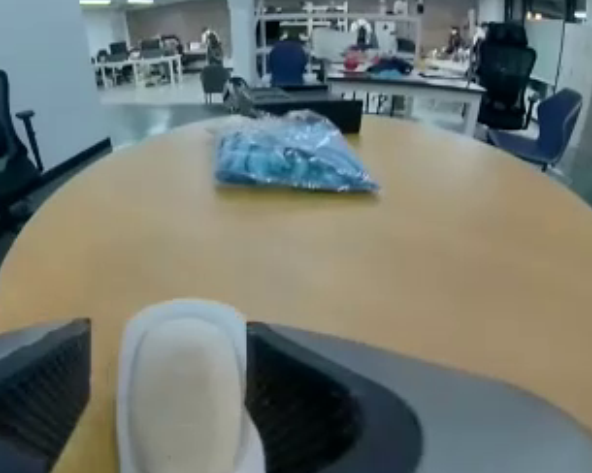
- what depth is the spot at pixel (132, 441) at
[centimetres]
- 14.3 centimetres.
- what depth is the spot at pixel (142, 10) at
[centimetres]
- 414.0 centimetres.
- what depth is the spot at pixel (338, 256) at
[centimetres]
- 32.8 centimetres.
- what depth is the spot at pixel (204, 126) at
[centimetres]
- 64.6 centimetres.
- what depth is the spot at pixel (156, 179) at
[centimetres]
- 42.9 centimetres.
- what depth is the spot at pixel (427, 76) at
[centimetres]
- 142.4 centimetres.
